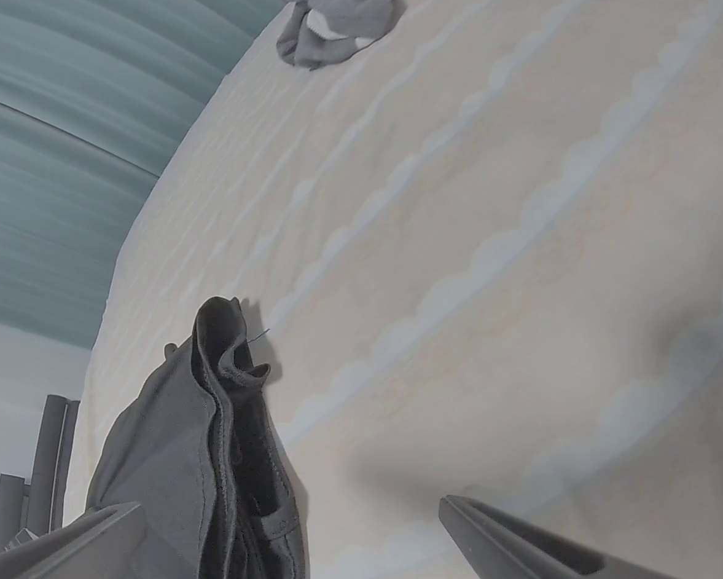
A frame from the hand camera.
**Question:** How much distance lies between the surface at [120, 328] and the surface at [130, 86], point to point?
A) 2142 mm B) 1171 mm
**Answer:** B) 1171 mm

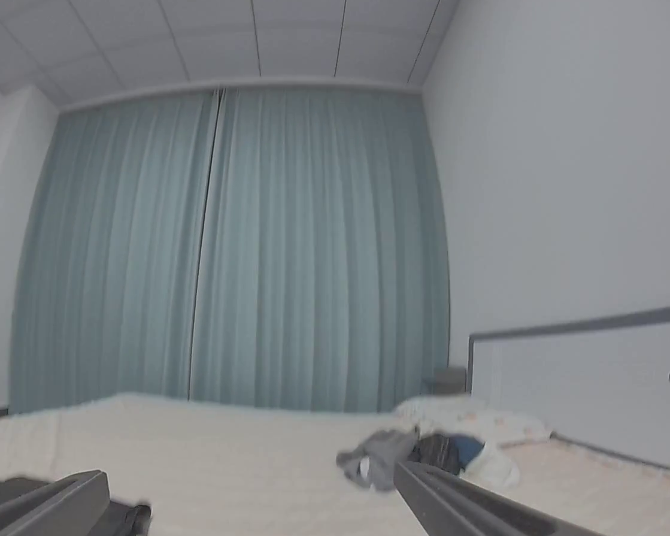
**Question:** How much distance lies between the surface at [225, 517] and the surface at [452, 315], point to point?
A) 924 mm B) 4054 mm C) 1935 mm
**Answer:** C) 1935 mm

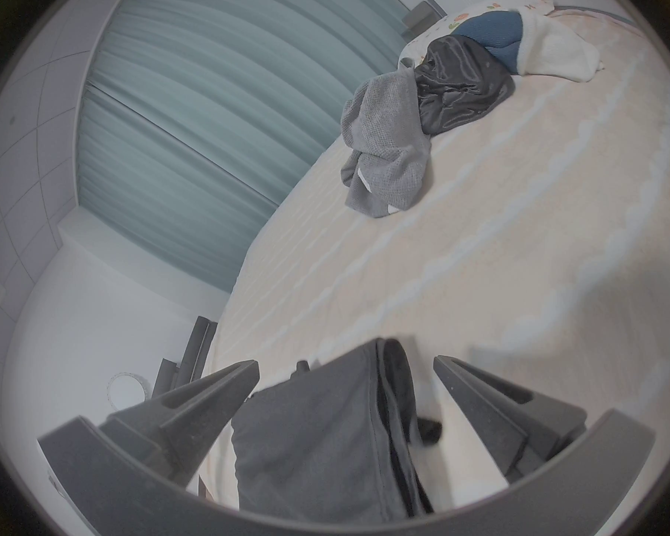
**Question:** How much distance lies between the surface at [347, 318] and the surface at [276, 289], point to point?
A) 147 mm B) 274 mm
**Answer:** B) 274 mm

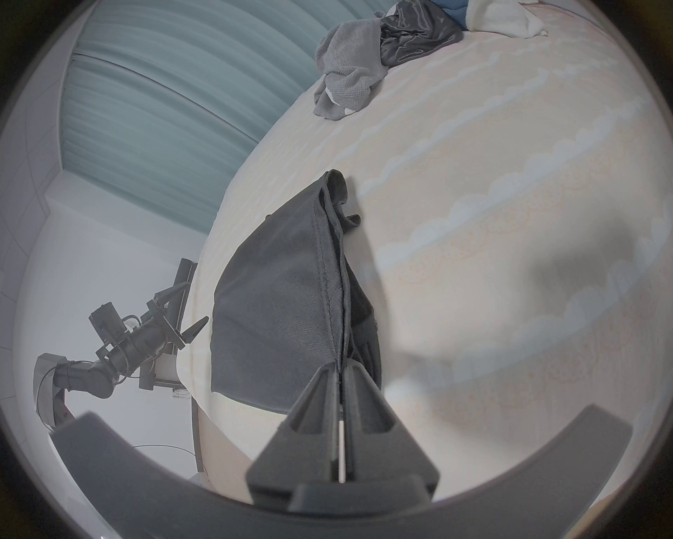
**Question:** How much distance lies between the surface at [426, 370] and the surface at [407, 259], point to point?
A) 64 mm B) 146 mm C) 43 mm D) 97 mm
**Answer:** A) 64 mm

